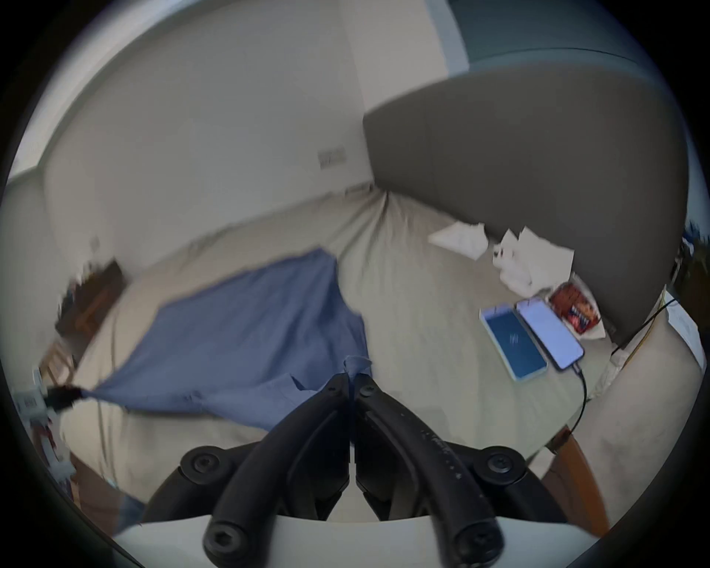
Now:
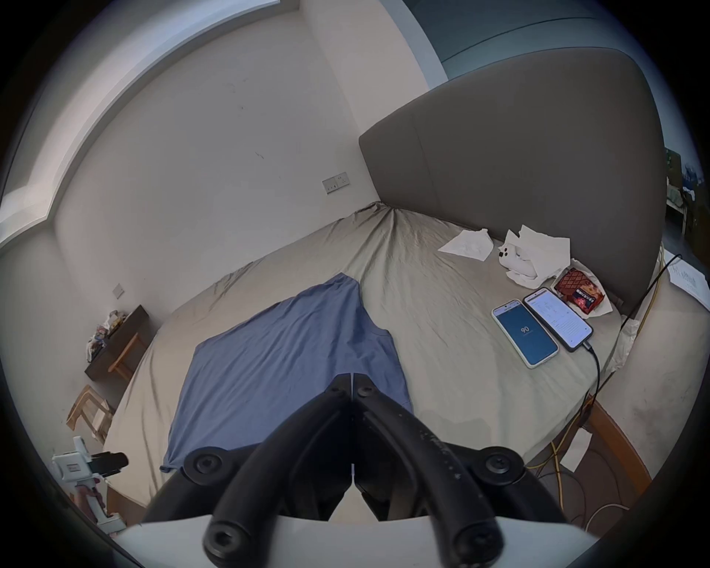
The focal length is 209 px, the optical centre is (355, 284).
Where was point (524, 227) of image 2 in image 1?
[526, 230]
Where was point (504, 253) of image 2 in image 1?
[499, 254]
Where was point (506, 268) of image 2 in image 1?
[499, 270]
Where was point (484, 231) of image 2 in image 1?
[480, 226]
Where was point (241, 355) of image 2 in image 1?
[201, 321]
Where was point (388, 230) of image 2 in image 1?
[377, 211]
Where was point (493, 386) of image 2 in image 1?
[472, 396]
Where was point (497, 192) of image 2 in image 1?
[501, 190]
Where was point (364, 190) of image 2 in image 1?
[360, 168]
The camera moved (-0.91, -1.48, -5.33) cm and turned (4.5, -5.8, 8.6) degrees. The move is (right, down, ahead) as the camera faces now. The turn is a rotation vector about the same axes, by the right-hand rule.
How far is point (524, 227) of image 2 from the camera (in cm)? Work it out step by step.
Same point in image 1: (526, 230)
Lens distortion: too large to triangulate
Depth ≈ 40.7 cm
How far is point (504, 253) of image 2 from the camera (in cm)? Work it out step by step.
Same point in image 1: (499, 254)
Lens distortion: too large to triangulate
Depth ≈ 45.7 cm
